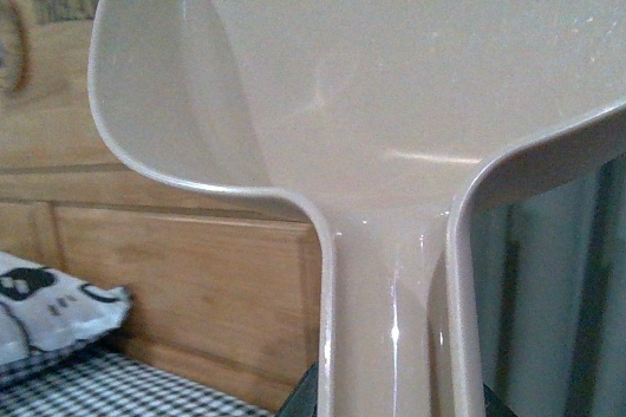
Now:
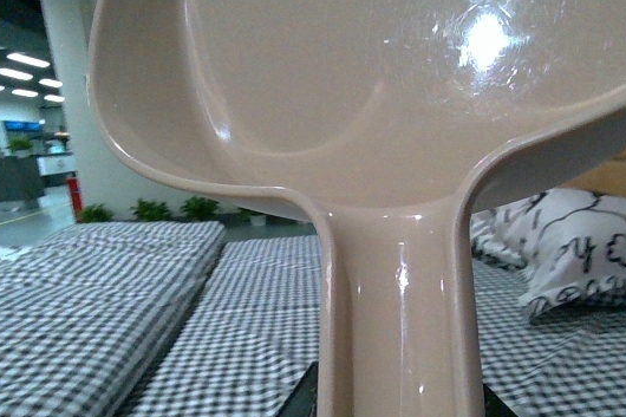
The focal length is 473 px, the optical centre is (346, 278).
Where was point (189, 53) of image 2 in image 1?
[240, 50]
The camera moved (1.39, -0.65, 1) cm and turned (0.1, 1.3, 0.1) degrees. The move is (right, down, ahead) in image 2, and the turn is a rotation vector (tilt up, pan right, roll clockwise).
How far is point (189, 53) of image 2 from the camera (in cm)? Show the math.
In image 1: (240, 50)
Lens distortion: small
Without the rotation = (240, 50) rotated by (-0.1, -1.3, -0.1) degrees = (228, 50)
Shift in x = 228 - 189 = 39 px
Pixels from centre = 228 - 346 = -118 px
Depth = (focal length * move right - pixels from centre * move ahead) / shift = (473 * 1.39 - (-118) * 1) / 39 = (657.47 - (-118)) / 39 = 775.47 / 39 = 19.9 cm
